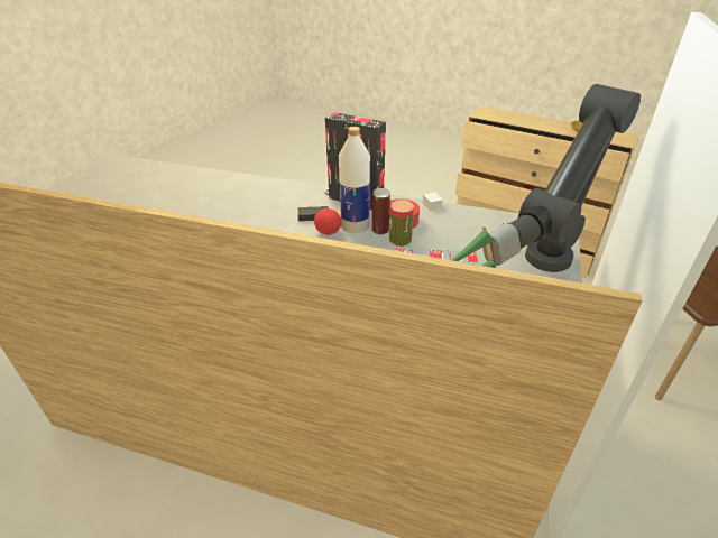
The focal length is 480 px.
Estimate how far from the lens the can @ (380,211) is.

141 centimeters

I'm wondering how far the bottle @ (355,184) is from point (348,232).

17 centimeters

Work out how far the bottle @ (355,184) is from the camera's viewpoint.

137 centimeters

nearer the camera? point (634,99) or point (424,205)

point (634,99)

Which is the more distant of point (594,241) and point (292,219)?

point (594,241)

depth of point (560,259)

130 centimeters

